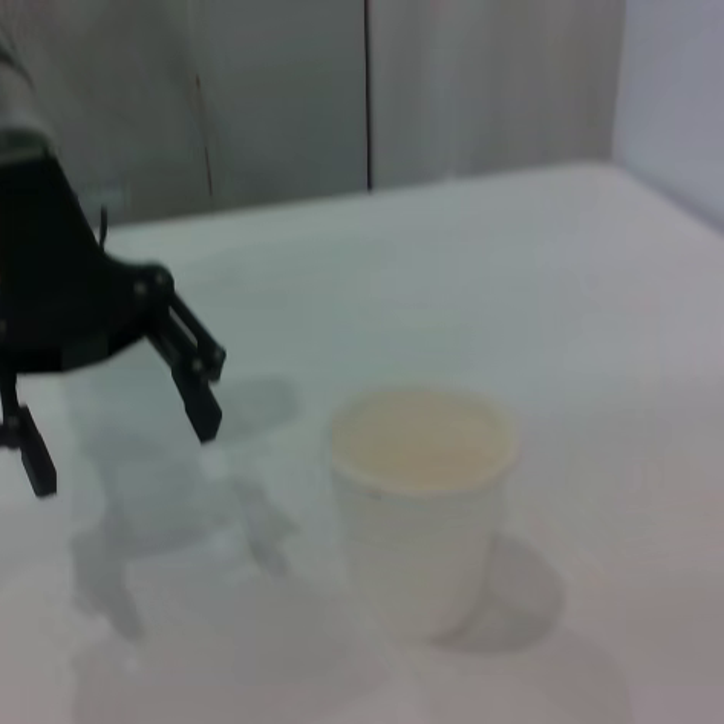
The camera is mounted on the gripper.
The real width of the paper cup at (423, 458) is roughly 6 cm.
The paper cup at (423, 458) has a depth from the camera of 38 cm.
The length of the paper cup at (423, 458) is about 10 cm.
